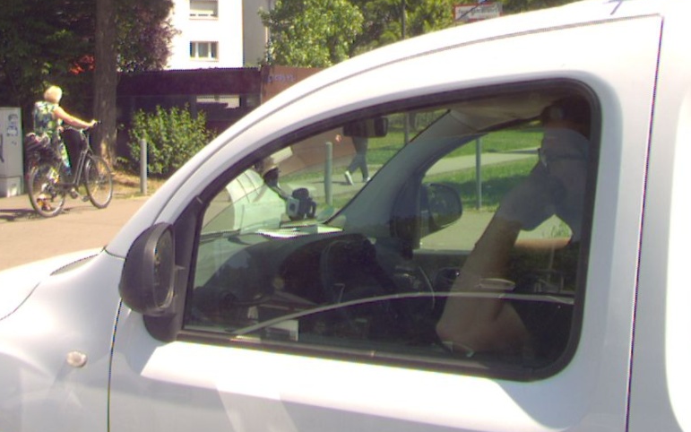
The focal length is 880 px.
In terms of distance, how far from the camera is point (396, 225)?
132 inches

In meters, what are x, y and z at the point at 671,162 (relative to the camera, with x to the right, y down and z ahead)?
(0.55, -0.09, 1.62)

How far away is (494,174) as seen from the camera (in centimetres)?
184

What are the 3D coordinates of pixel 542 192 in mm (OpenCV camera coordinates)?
(399, -53, 1925)

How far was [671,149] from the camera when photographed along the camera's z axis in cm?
162

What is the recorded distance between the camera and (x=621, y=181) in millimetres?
1610

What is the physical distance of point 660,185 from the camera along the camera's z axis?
1.61 meters

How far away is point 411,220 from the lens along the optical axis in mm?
3467

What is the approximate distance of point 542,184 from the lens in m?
2.01

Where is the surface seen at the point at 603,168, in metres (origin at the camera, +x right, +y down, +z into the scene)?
(0.48, -0.09, 1.78)

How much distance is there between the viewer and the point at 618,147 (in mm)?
1639

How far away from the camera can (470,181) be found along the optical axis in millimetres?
1795
